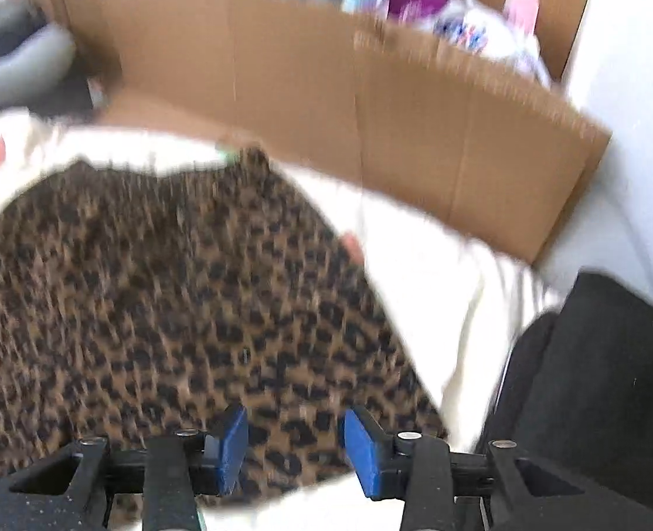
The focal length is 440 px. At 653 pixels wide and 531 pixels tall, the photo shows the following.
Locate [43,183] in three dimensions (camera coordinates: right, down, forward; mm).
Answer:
(-372, -119, 484)

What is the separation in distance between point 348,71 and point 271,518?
1.389 feet

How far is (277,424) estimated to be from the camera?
341 millimetres

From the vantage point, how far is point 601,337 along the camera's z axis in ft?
1.17

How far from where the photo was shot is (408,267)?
1.446ft

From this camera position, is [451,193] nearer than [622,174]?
No

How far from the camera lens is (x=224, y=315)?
0.39m

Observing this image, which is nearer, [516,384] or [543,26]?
[516,384]

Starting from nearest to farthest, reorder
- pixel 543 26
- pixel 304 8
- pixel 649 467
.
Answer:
pixel 649 467 → pixel 304 8 → pixel 543 26

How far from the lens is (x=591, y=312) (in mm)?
373

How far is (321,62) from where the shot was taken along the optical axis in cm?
43.3

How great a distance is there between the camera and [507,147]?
1.144 feet

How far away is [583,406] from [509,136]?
241 millimetres

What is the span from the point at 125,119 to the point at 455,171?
0.53m

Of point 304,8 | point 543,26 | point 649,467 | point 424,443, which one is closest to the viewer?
point 424,443

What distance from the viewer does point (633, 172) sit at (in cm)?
31.9

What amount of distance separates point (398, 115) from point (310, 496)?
352 millimetres

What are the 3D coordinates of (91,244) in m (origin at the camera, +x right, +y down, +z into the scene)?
(-0.270, -0.030, 0.450)

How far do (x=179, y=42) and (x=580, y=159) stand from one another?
1.726 ft

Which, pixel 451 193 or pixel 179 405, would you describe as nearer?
pixel 179 405

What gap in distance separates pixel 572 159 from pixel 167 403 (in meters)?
0.40

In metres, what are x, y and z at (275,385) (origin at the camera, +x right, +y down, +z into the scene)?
(-0.044, 0.102, 0.360)

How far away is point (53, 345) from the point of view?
1.254 ft
